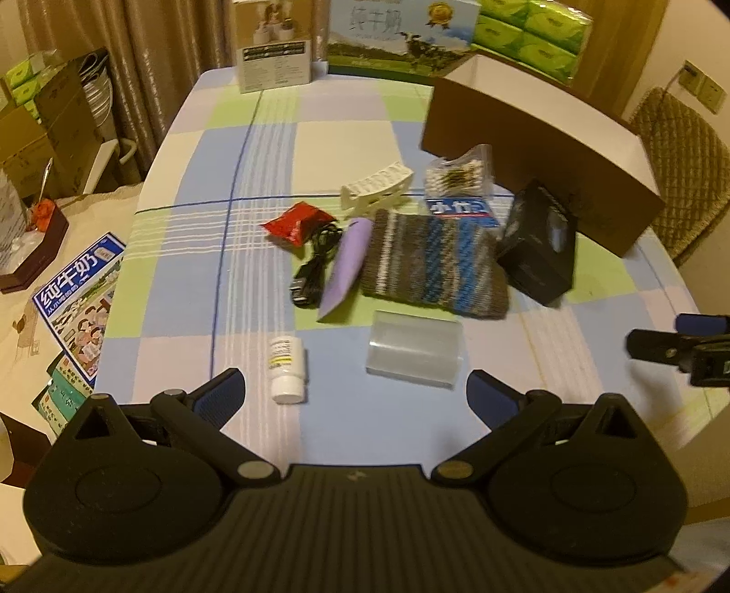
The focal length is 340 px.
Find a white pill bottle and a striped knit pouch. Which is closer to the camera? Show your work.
White pill bottle: pixel (287, 370), depth ≈ 24.3 cm
Striped knit pouch: pixel (434, 264), depth ≈ 30.3 cm
Depths: 24.3 < 30.3
Closer to the camera: white pill bottle
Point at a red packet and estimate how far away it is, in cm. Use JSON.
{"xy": [294, 222], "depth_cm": 32.4}
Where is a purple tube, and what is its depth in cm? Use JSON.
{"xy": [346, 267], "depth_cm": 29.1}
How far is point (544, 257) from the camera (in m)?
0.289
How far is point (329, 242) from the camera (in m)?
0.324
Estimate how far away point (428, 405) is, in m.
0.262
